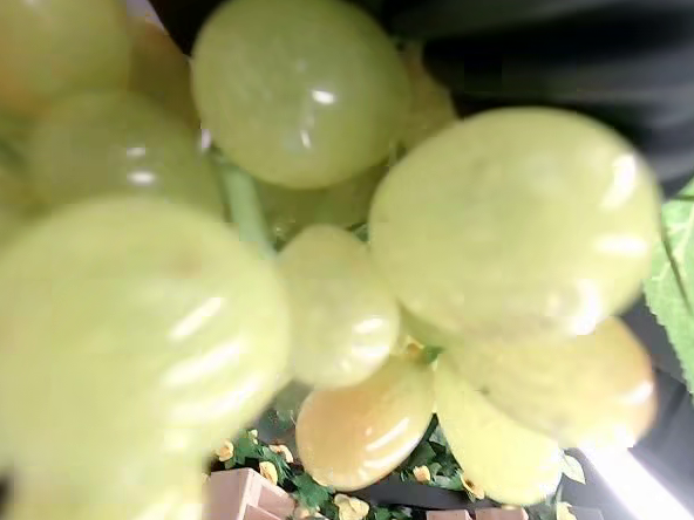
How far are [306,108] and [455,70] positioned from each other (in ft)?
0.093

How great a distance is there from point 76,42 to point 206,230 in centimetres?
4.0

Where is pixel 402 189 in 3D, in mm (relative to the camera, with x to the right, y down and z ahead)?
(10, -13, 66)

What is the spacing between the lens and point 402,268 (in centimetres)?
6.8

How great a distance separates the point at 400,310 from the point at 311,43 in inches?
2.04

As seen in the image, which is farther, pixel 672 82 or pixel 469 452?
pixel 469 452

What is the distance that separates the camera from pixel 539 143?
0.187 ft

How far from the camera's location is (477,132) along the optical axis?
2.41 inches

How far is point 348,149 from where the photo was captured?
7.1 centimetres

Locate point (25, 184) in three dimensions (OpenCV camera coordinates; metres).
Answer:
(-0.055, -0.013, 0.065)

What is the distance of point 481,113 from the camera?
0.220 feet

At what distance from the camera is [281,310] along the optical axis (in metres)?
0.069

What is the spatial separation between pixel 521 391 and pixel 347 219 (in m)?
0.053

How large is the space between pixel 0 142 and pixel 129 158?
0.076 ft

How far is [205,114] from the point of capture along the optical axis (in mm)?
71

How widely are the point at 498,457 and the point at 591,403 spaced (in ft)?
0.106

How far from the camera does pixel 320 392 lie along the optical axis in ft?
0.317

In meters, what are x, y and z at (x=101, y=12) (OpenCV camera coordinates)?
(-0.044, -0.044, 0.070)

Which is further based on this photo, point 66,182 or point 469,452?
point 469,452

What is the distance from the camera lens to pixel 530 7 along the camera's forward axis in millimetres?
57

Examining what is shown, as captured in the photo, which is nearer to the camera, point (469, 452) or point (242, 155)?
point (242, 155)
